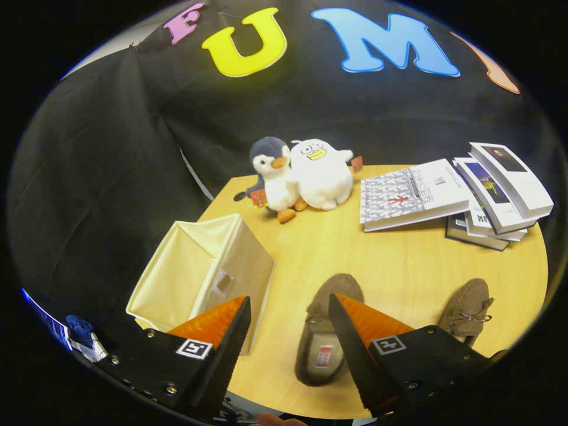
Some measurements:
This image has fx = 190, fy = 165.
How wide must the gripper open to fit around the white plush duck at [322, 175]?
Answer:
15.9 cm
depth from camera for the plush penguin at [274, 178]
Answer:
45.9 cm
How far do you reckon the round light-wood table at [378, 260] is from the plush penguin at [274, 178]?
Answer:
31.6 cm
